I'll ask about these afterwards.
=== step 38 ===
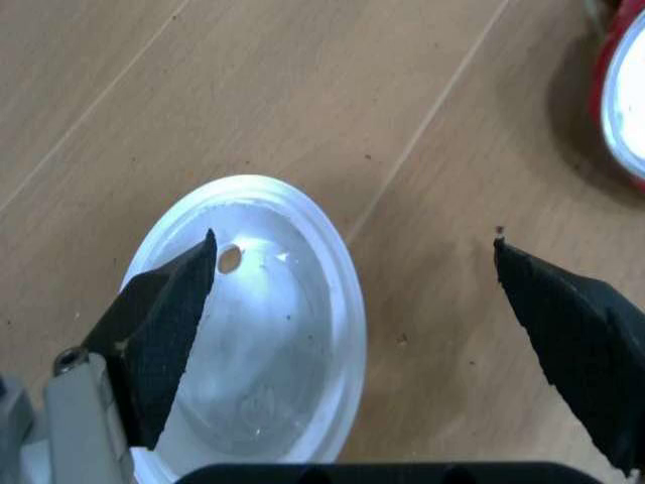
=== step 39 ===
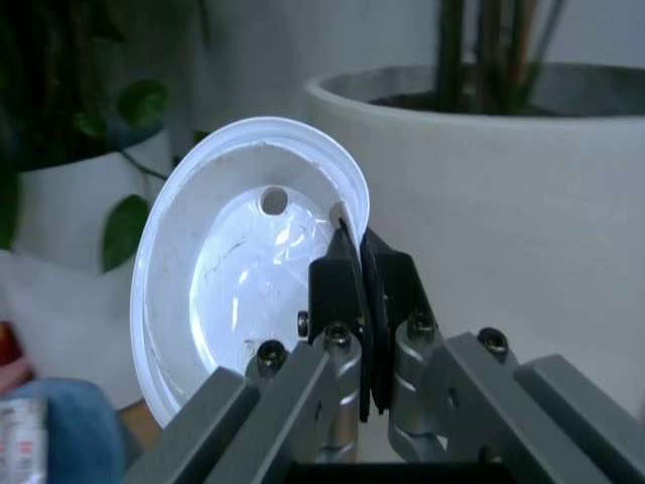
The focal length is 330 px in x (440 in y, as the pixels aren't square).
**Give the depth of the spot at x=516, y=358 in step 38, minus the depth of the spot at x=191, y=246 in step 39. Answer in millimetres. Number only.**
-36

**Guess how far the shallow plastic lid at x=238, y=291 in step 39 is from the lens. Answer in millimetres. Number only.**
167

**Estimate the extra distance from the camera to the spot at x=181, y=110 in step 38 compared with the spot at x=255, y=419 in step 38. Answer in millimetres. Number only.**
40

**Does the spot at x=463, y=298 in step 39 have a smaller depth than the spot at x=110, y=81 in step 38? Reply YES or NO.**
NO

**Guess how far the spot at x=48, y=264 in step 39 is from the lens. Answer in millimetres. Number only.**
560

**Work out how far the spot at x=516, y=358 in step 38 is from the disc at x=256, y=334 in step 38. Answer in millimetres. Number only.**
110

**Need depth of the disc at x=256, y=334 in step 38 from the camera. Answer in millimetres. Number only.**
144

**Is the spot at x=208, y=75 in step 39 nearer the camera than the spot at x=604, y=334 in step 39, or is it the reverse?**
spot at x=604, y=334 in step 39

